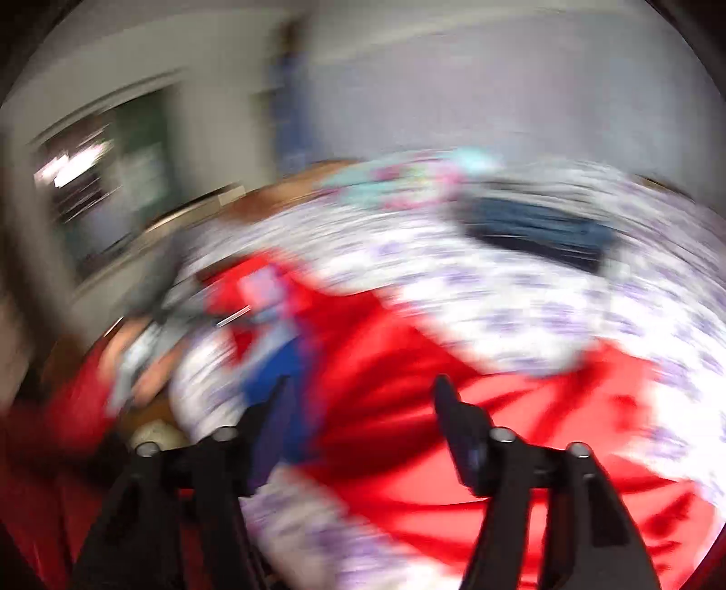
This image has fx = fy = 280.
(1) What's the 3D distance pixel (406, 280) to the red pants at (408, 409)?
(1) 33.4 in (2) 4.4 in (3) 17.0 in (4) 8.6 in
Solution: (4)
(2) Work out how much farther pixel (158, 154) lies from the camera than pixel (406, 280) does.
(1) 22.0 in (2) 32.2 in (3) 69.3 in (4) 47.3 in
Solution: (2)
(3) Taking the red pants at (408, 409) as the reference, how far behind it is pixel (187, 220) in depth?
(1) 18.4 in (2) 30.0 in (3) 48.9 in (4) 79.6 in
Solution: (3)
